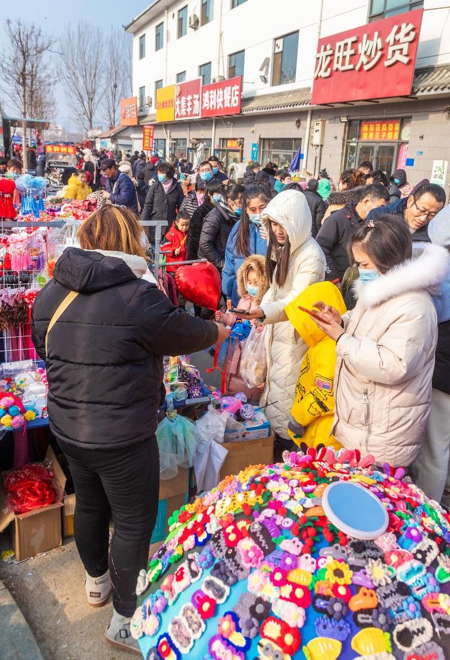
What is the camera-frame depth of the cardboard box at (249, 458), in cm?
293.6
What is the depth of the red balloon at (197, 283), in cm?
300.6
